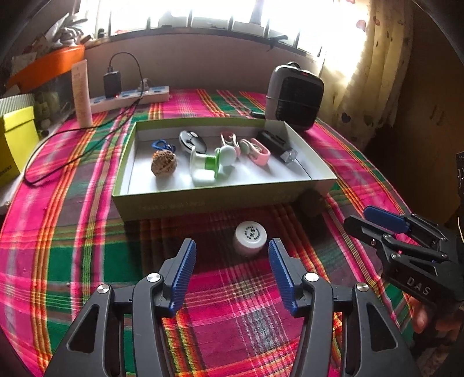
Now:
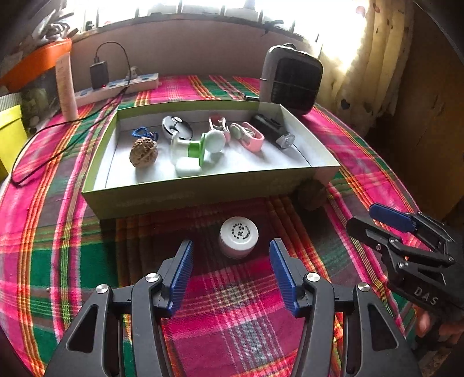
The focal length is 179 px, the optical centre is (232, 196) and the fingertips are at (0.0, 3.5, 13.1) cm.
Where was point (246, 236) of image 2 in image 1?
[257, 237]
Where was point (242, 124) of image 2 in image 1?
[250, 140]
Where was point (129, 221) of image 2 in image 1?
[153, 223]
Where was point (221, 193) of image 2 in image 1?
[235, 201]
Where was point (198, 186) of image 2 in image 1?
[213, 195]
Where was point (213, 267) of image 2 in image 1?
[228, 263]
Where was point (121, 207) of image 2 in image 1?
[145, 211]
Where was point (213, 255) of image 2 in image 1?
[228, 253]
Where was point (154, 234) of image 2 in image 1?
[176, 235]
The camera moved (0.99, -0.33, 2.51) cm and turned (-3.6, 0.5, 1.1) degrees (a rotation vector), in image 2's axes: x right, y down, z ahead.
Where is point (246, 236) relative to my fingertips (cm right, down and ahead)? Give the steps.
In image 1: (257, 237)
Lens distortion: small
With the camera's turn undone = (257, 237) rotated by (3.6, -0.5, -1.1) degrees = (256, 225)
Parallax in y = 225 - 236 = -11 px
Pixels from centre = 225 - 196 = 29 px
Depth = (focal length * move down - pixels from centre * move ahead) / parallax = (179 * (-0.33) - 29 * 2.51) / (-11) = (-59.07 - 72.79) / (-11) = -131.86 / (-11) = 12.0 cm
Right of the camera = (x - centre x) * depth / focal length = (246 - 232) * 12.0 / 179 = 0.9 cm
Down from the camera = (y - centre y) * depth / focal length = (236 - 196) * 12.0 / 179 = 2.7 cm
Offset = (right, down, depth) - fingertips = (0.9, 2.7, 12.0) - (0.0, 3.5, 13.1) = (0.9, -0.8, -1.1) cm
Between the fingers? maybe
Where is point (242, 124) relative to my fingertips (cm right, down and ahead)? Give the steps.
In image 1: (250, 140)
Lens distortion: small
With the camera's turn undone = (250, 140) rotated by (3.6, -0.5, -1.1) degrees = (248, 127)
Parallax in x = 248 - 242 = 6 px, too small to triangulate
Depth ~ 22.6 cm
Right of the camera ~ 1.4 cm
Down from the camera ~ -9.6 cm
Offset = (right, down, depth) - fingertips = (1.4, -9.6, 22.6) - (0.0, 3.5, 13.1) = (1.4, -13.1, 9.5) cm
Between the fingers? no
